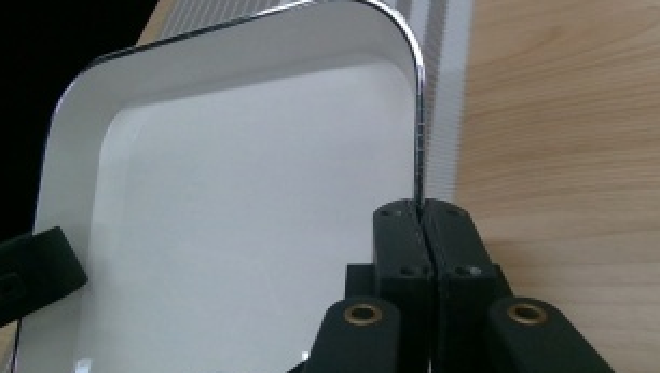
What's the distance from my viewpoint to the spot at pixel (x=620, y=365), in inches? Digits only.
5.3
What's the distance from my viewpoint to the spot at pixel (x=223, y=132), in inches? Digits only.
7.1
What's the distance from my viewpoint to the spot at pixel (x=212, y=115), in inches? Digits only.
7.3
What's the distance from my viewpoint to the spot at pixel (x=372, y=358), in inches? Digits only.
2.3
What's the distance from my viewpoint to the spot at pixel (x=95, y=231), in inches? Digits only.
7.6
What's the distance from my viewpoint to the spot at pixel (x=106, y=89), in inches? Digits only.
7.5
